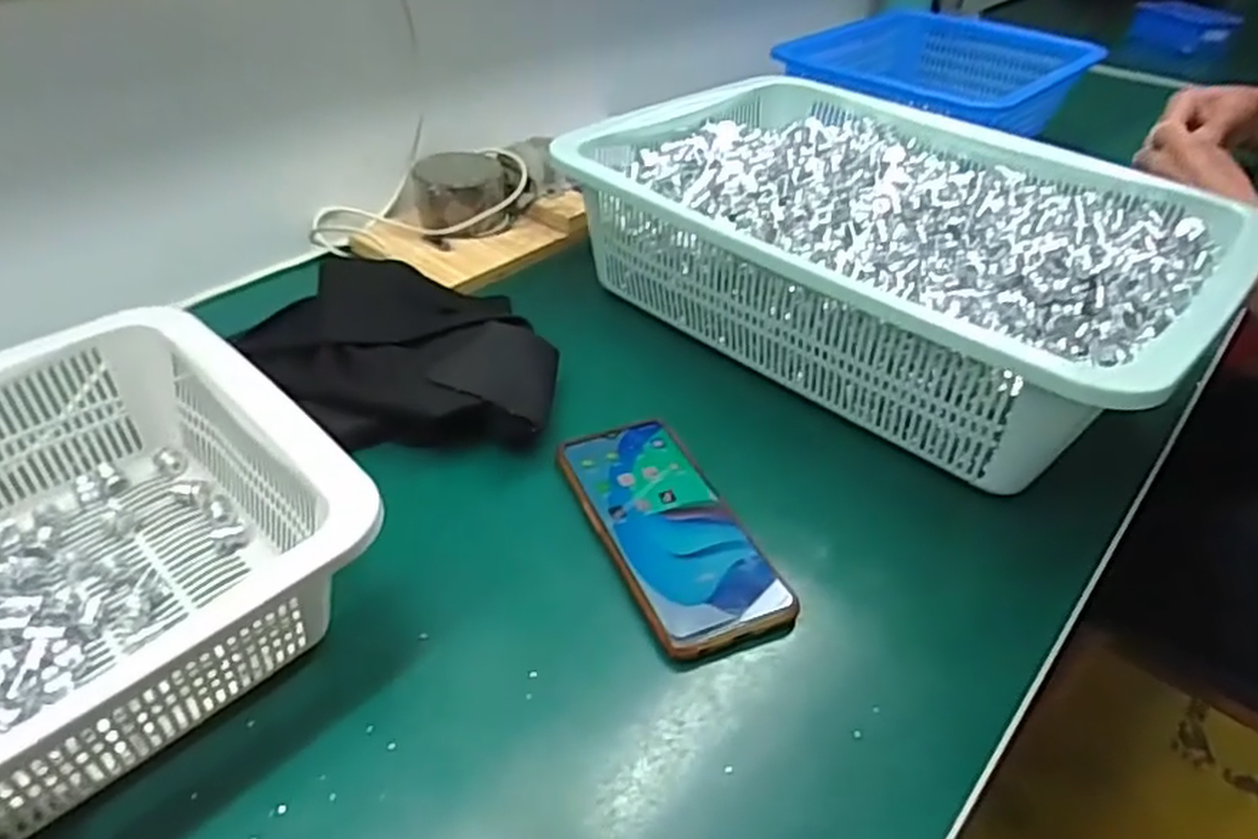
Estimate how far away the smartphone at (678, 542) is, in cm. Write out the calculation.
Edge pixels: (615, 428), (738, 641)
True size across the line of sight ≈ 13.8 cm
Size in the image = √((738 - 615)² + (641 - 428)²) = 246 px
Focal length ≈ 800 px
Depth = focal length × true size / size in the image = 800 × 13.8 / 246 = 44.9 cm
